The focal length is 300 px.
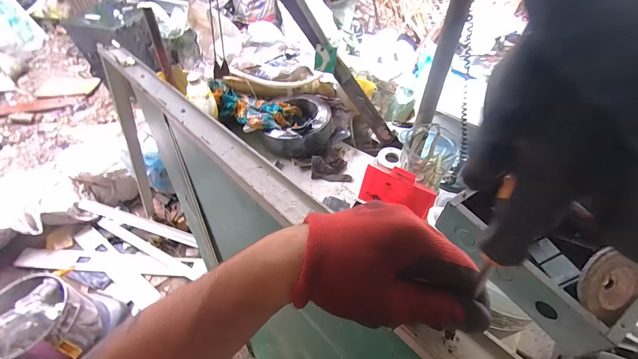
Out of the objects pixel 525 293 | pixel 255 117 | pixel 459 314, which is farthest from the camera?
pixel 255 117

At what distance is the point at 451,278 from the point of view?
186 millimetres

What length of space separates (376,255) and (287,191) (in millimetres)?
192

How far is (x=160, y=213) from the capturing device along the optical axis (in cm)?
172.6

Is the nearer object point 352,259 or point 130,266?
point 352,259

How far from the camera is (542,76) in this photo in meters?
0.09

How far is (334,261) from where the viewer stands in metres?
0.19

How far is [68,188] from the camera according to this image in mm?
1792

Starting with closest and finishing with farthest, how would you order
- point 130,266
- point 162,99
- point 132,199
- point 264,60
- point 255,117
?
point 162,99
point 255,117
point 264,60
point 130,266
point 132,199

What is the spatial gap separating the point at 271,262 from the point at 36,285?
1380 mm

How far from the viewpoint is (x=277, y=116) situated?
42.25 inches

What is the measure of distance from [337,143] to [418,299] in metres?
0.95

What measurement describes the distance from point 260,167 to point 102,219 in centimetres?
178.6

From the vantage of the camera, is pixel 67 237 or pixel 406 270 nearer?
pixel 406 270

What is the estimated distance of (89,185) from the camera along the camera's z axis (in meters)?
1.71

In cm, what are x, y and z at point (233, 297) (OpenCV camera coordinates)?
(-5.8, 8.1, 20.2)

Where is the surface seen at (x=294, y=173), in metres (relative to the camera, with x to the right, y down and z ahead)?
(-0.085, -0.022, 1.023)

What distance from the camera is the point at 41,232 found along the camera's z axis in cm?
154.3

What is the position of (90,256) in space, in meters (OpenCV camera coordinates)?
(-1.238, 0.419, 1.599)

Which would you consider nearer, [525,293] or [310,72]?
[525,293]

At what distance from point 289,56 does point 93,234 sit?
61.07 inches

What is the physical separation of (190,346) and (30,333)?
1.26 metres

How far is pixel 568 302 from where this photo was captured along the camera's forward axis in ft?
1.23
